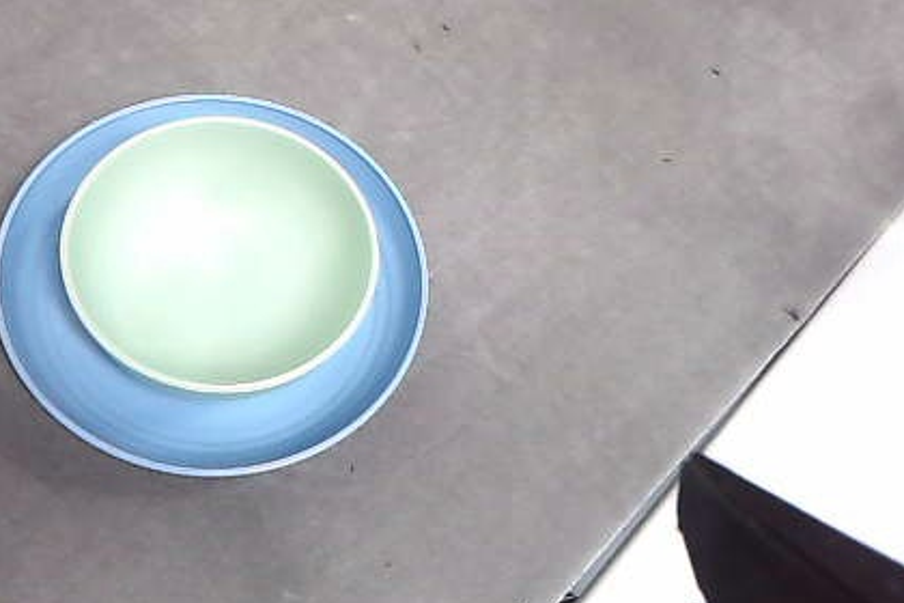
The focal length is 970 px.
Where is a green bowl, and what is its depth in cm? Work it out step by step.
Location: (216, 240)
Endpoints: (61, 255), (377, 255)
Size in the image = 377 - 61 = 316 px
Actual size: about 14.3 cm
Distance from the camera = focal length * actual size / size in the image = 970 * 14.3 / 316 = 43.9 cm
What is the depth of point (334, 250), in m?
0.465
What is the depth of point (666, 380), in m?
0.483
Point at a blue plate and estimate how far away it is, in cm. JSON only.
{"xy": [156, 425], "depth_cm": 42.4}
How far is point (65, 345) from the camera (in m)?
0.437
